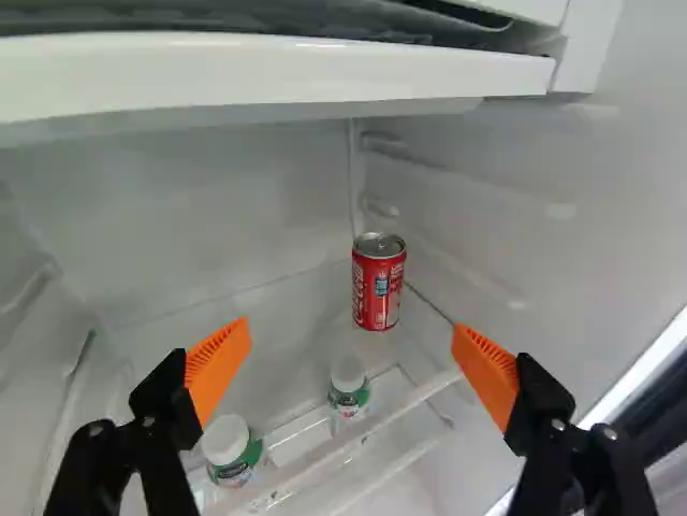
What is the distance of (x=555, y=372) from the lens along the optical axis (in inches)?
8.50

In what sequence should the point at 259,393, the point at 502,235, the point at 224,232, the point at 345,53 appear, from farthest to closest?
the point at 259,393 > the point at 224,232 > the point at 502,235 > the point at 345,53

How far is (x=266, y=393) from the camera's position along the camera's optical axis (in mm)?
427

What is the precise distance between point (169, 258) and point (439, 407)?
42.8 centimetres

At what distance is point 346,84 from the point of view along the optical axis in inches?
3.30

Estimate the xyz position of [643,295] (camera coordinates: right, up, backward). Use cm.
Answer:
(17.9, -1.6, -15.3)

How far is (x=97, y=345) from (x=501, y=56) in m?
0.450

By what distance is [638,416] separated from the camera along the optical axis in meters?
0.179

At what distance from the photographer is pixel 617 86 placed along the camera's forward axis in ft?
0.442

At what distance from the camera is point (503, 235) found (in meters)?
0.221

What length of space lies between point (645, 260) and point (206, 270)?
423 mm

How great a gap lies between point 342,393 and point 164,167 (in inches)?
12.75

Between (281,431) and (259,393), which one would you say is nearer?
(281,431)

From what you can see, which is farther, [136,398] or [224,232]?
[224,232]

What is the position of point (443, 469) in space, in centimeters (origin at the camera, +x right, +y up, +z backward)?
(15.1, -33.2, -42.3)

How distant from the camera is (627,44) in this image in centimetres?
12.5

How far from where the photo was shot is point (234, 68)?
6.8 centimetres

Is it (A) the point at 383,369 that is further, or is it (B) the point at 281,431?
(A) the point at 383,369

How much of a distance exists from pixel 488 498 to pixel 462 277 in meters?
0.320

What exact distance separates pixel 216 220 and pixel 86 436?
27.8 cm

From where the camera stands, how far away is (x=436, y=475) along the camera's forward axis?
452mm

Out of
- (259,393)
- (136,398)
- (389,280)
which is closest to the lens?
(136,398)

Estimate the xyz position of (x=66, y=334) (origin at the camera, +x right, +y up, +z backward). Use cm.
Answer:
(-30.0, -6.8, -25.9)
